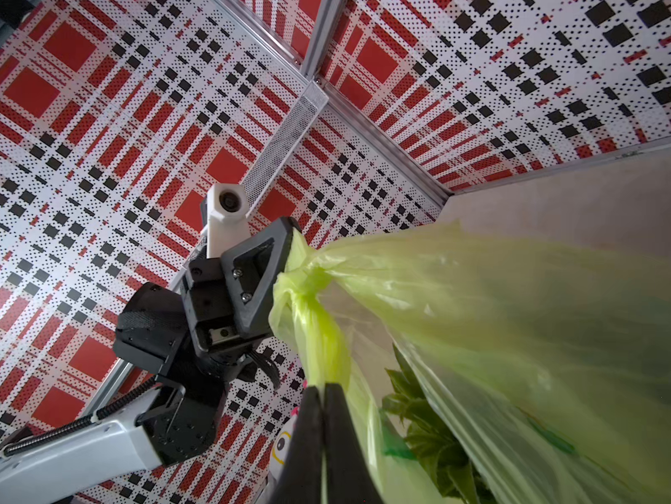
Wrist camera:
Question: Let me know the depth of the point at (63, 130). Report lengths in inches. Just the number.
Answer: 21.8

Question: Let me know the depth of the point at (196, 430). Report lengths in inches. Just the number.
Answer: 10.8

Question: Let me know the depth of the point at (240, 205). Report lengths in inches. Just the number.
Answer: 10.9

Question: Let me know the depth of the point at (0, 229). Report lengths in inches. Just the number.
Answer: 20.8

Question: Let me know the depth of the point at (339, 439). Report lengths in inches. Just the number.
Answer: 2.7

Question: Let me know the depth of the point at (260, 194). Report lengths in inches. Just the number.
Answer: 24.2

